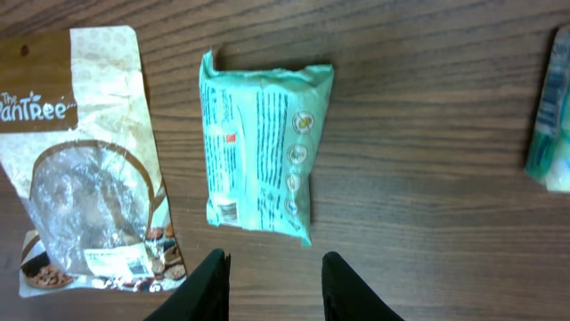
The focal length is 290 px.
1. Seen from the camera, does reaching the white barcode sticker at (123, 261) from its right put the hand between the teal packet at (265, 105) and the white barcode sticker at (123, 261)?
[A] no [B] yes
B
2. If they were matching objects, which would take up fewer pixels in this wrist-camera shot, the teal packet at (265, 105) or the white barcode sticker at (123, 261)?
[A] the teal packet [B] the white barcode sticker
B
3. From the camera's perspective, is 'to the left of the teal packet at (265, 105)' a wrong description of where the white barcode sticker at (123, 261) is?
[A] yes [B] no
B
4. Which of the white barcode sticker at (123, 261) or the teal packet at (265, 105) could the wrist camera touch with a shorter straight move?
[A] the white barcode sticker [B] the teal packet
B
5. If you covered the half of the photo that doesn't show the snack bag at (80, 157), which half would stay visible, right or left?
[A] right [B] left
B
